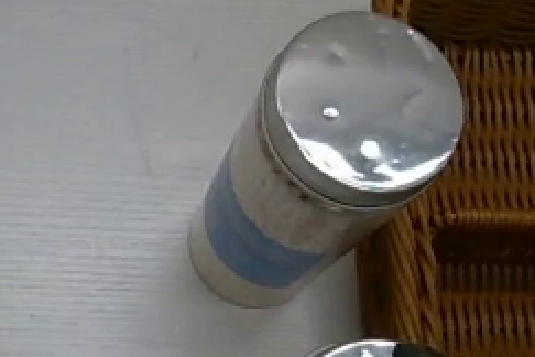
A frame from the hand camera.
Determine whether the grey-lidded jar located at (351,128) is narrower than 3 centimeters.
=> nope
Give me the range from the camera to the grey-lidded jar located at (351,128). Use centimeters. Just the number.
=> 24.2
